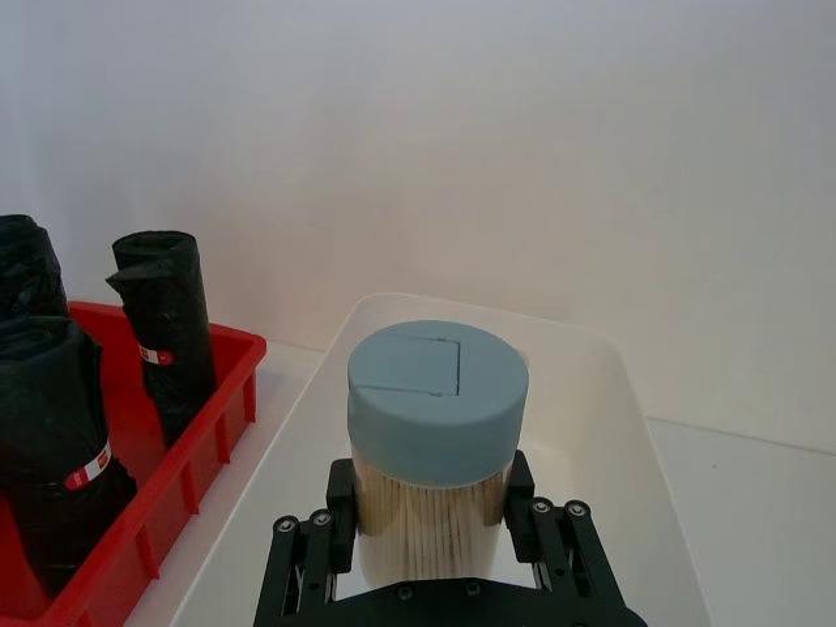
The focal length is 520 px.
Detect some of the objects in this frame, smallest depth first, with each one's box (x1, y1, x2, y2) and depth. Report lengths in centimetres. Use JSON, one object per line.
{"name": "black garbage bag roll", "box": [0, 316, 136, 596], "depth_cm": 23.5}
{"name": "red plastic crate", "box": [0, 303, 266, 627], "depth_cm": 28.2}
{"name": "black garbage bag roll", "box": [107, 231, 216, 445], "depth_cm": 30.0}
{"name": "black garbage bag roll", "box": [0, 214, 68, 321], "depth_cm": 31.4}
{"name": "white plastic bin", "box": [176, 294, 711, 627], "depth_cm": 36.9}

